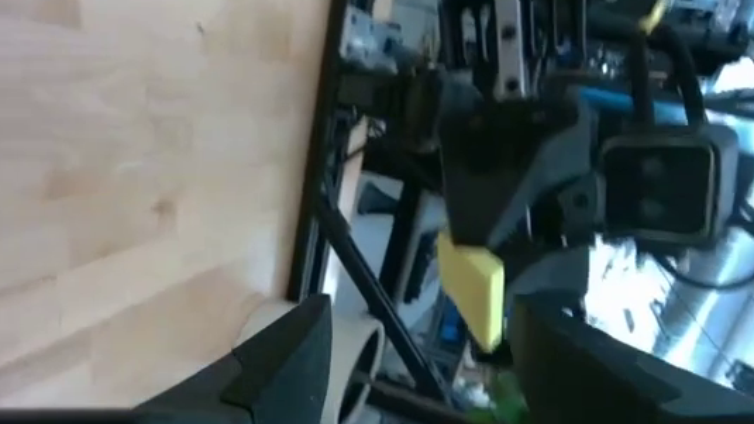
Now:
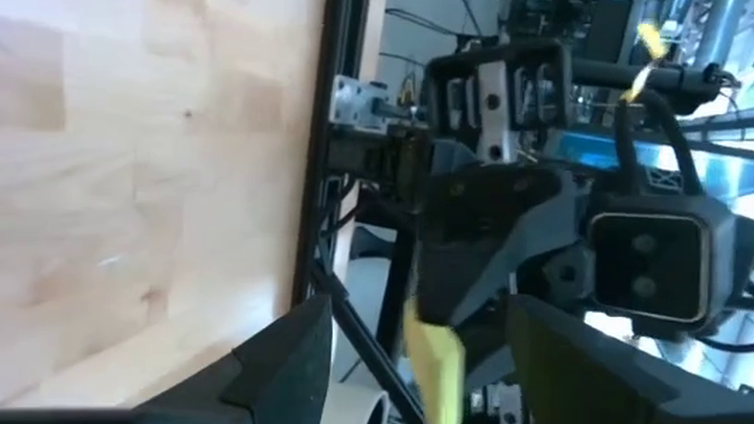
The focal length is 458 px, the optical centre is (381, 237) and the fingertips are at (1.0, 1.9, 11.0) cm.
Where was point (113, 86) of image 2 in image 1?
out of view
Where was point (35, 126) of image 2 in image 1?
[48, 19]
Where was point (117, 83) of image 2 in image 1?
out of view
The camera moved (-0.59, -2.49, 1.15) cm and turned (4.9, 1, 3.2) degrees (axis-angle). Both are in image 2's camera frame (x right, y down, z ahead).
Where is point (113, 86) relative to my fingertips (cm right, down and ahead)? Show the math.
Match in image 1: out of view, so can't triangulate
Depth by eye ~ 25.7 cm
Right of the camera ~ -15.2 cm
Down from the camera ~ -8.6 cm
Offset = (right, down, depth) - fingertips = (-15.2, -8.6, 25.7) - (1.0, 1.9, 11.0) = (-16.2, -10.5, 14.7) cm
Between the fingers? no
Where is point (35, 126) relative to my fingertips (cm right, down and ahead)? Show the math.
Match in image 1: (48, 19)
Lens distortion: small
With the camera's turn undone = (48, 19) rotated by (-4.9, -1, -3.2) degrees = (37, 81)
Shift in y = 81 - 126 = -45 px
Pixels from centre = 81 - 237 = -156 px
Depth = (focal length * move down - pixels from centre * move ahead) / shift = (458 * (-2.49) - (-156) * 1.15) / (-45) = (-1140.42 - (-179.4)) / (-45) = -961.02 / (-45) = 21.4 cm
Right of the camera ~ -16.4 cm
Down from the camera ~ -5.3 cm
Offset = (right, down, depth) - fingertips = (-16.4, -5.3, 21.4) - (1.0, 1.9, 11.0) = (-17.4, -7.2, 10.4) cm
Between the fingers? no
